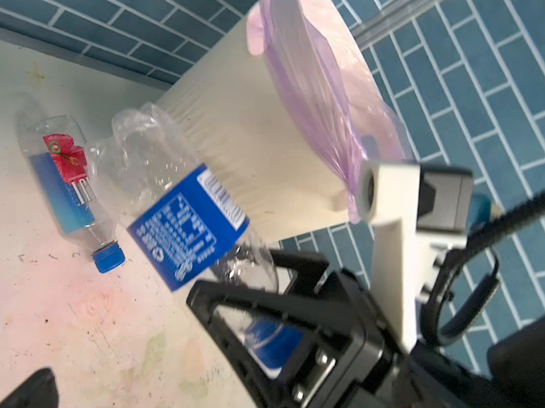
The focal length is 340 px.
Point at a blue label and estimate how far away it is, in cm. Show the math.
Position in the image: (194, 225)
Opposite edges: (150, 259), (230, 196)
Apparent size = √((230 - 150)² + (259 - 196)²) = 102 px
Real size ≈ 5.1 cm
Distance = focal length × real size / apparent size = 340 × 5.1 / 102 = 17.0 cm
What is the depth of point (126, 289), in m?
0.417
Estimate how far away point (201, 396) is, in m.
0.447
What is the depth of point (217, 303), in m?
0.174
